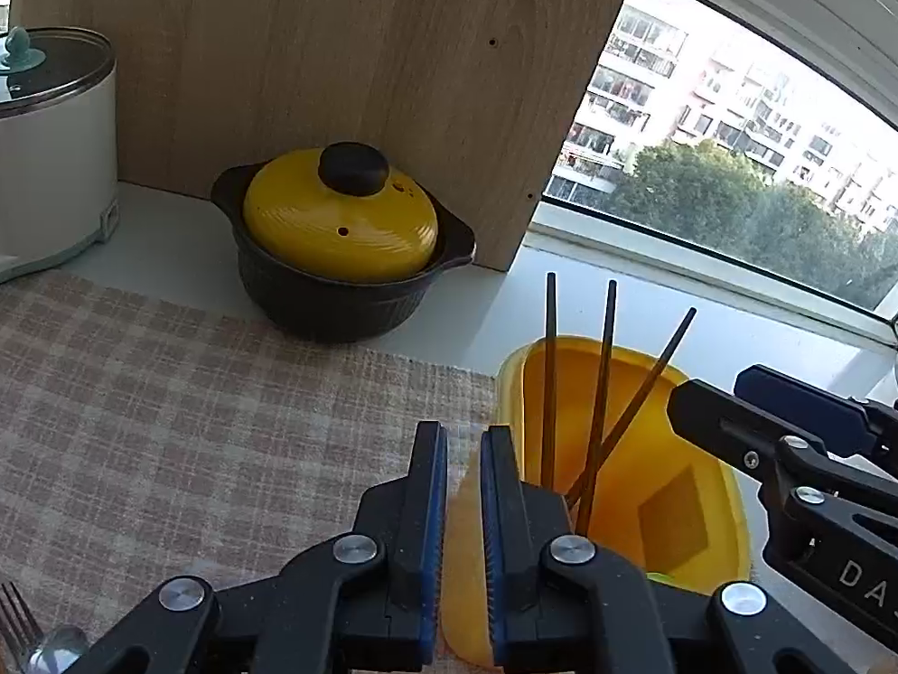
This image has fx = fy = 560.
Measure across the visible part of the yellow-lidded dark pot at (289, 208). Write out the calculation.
Physical size: about 16.0 cm
Opposite edges: (239, 275), (439, 203)
Size in pixels = sqrt((439 - 239)^2 + (275 - 203)^2) = 213 px
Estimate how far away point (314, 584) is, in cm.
7.1
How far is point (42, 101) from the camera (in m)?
0.274
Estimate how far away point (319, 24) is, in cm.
39.8
